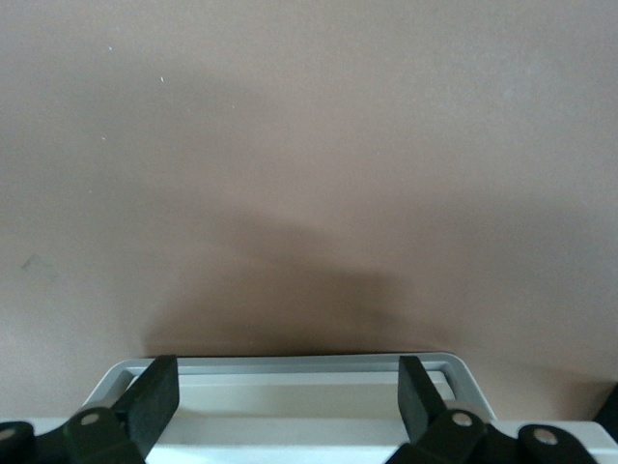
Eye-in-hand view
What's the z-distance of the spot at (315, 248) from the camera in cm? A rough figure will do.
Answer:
28 cm.
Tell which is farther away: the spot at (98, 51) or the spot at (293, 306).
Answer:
The spot at (293, 306).
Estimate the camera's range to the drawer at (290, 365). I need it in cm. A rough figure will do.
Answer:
30 cm.
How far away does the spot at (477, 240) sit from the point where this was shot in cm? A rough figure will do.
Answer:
27 cm.
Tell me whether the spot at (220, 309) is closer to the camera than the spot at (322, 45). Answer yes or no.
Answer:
No.
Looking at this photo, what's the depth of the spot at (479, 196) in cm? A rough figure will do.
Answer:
26 cm.
